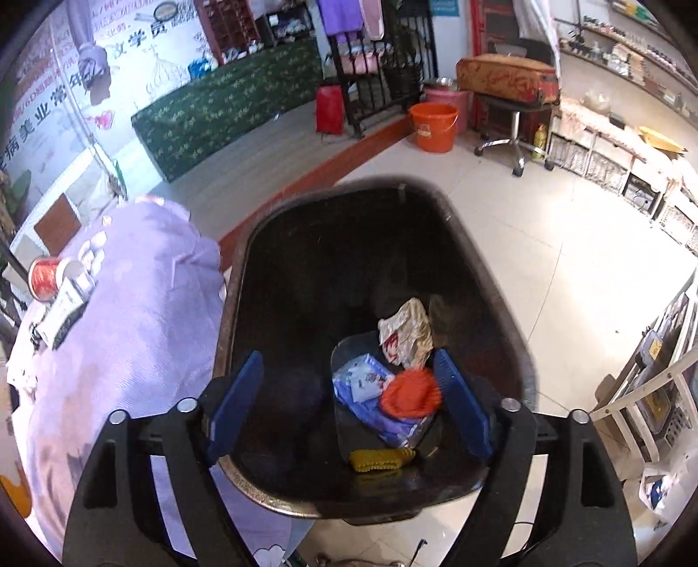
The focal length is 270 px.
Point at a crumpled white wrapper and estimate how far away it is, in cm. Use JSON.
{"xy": [406, 332], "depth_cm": 39.2}
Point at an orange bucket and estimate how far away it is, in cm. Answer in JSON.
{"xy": [434, 127], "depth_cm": 129.1}
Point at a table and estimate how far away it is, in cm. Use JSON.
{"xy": [131, 349], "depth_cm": 15.2}
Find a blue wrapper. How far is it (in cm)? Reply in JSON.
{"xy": [371, 393], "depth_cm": 38.2}
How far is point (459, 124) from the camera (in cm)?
149.4
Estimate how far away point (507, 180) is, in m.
1.173
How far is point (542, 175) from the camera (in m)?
1.154
